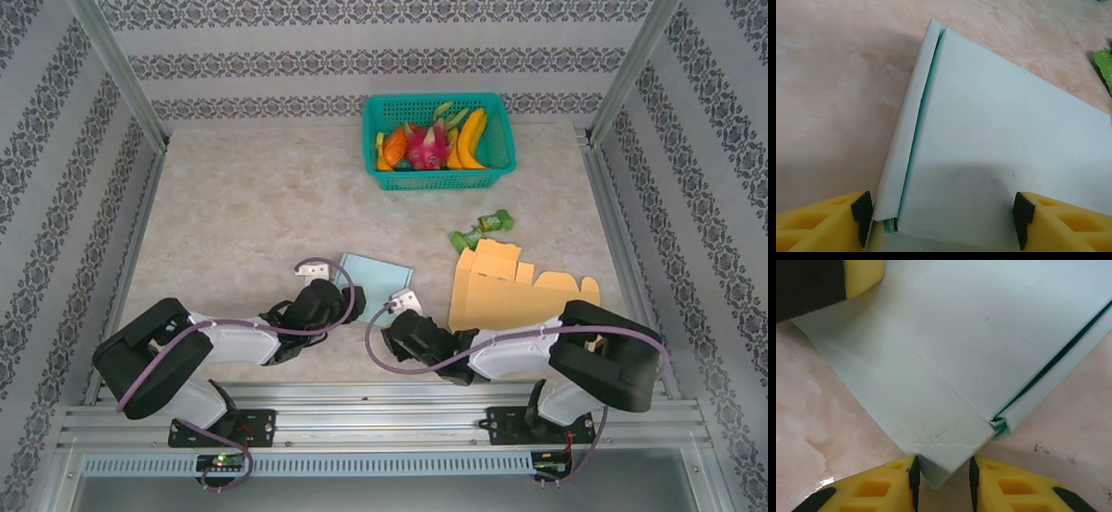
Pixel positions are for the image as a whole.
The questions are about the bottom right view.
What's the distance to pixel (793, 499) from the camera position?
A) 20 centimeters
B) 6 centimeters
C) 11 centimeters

C

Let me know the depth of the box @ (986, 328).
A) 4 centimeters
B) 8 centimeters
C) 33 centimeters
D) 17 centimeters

B

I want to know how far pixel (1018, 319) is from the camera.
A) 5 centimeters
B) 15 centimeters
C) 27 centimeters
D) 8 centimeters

D

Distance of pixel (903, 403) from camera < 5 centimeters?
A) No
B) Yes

A

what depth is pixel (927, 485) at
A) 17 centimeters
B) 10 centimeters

B

